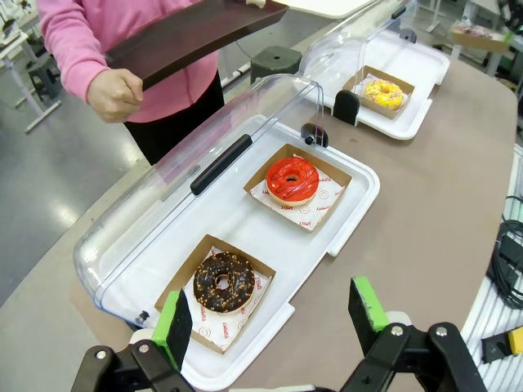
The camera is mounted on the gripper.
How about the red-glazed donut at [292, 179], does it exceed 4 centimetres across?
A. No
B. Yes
B.
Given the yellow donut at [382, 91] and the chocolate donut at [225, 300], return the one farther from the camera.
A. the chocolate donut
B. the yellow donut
B.
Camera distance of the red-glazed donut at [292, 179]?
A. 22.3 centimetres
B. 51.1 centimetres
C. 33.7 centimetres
B.
